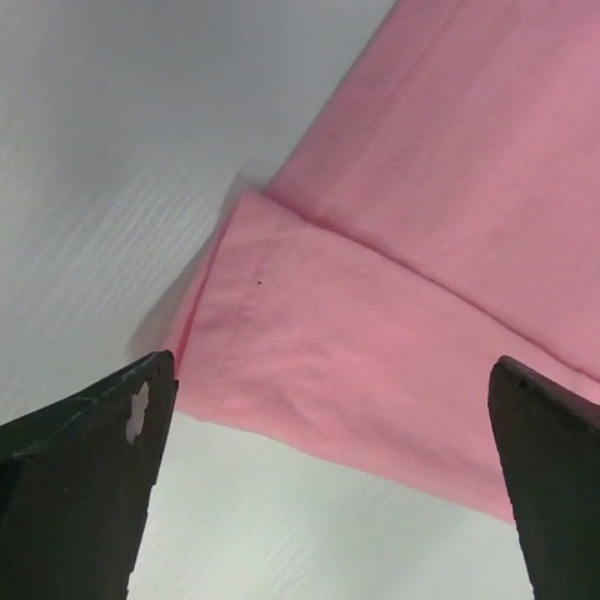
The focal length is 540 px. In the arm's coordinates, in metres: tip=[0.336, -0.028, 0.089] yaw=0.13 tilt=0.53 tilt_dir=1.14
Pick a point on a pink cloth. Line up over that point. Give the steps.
Pink cloth: at (554, 199)
Where the gripper would land: (271, 276)
Gap right in the image ≈ 0.123 m
Gap up in the image ≈ 0.023 m
Image right, in the arm's axes = (cos(yaw), sin(yaw)) = (cos(0.13), sin(0.13)) = (0.992, 0.130)
Image up, in the arm's axes = (-sin(yaw), cos(yaw)) = (-0.130, 0.992)
Move = gap right × image right + gap up × image up = 0.123 × (0.992, 0.130) + 0.023 × (-0.130, 0.992) = (0.119, 0.039) m
Target = tip + move = (0.336, -0.028) + (0.119, 0.039) = (0.455, 0.011) m
Distance to move = √(0.119² + 0.039²) = 0.125 m
Lined up to begin with (within 0.02 m)? 0.125 ≥ 0.02, so no
